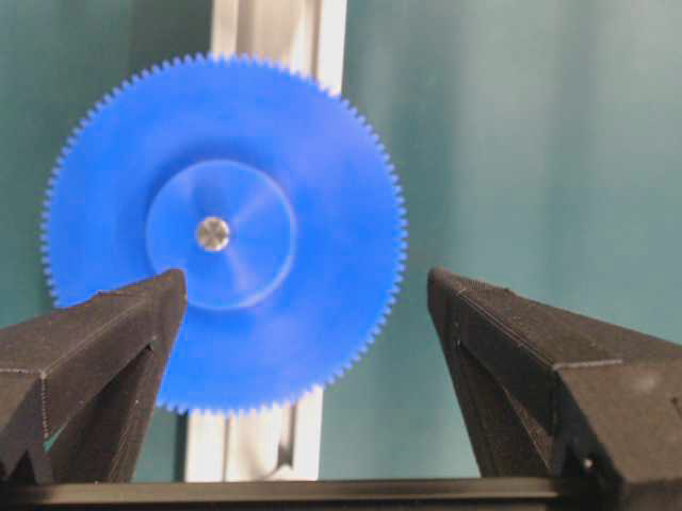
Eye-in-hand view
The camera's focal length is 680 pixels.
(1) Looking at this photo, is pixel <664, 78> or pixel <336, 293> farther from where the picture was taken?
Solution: pixel <664, 78>
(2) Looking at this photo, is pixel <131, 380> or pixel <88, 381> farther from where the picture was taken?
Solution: pixel <131, 380>
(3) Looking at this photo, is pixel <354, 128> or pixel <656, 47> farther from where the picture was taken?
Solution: pixel <656, 47>
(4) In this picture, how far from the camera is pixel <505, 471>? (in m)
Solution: 0.123 metres
